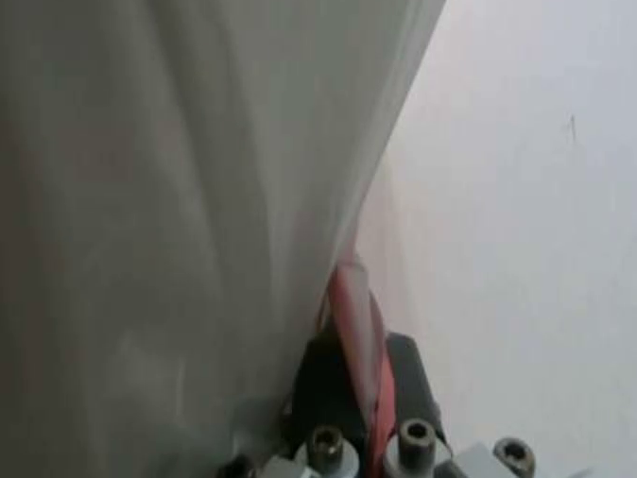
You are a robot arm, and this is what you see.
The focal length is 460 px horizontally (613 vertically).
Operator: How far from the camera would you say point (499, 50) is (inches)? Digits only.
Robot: 19.6
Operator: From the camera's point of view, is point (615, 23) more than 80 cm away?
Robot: nope
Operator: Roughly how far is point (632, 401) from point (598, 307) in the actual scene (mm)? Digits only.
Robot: 81
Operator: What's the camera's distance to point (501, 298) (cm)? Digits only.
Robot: 50.5
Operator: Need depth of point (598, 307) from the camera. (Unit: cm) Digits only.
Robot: 47.4
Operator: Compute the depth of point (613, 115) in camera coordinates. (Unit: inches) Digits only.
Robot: 18.3
